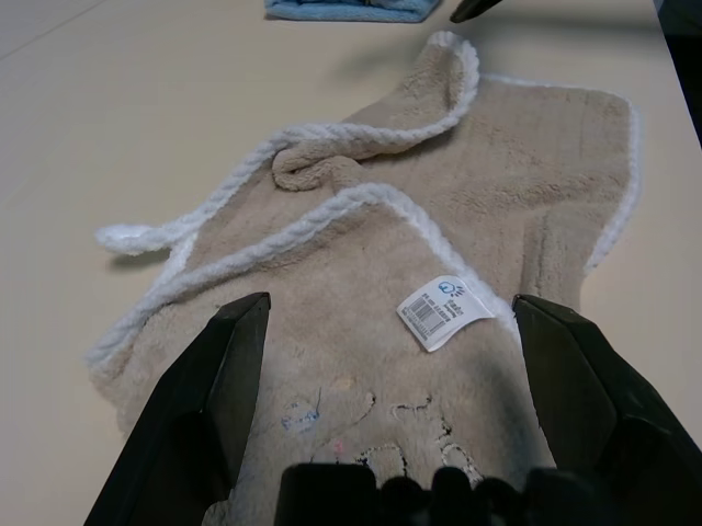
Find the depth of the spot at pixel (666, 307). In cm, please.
It's about 17.2 cm away.
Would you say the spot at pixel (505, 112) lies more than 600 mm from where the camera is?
no
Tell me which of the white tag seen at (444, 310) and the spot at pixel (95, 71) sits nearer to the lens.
The white tag seen at (444, 310) is nearer.
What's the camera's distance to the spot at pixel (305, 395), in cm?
That's 15.2 cm.
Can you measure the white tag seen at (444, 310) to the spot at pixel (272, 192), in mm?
Just about 115 mm.
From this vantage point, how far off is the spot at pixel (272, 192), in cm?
Somewhere near 22.8 cm.
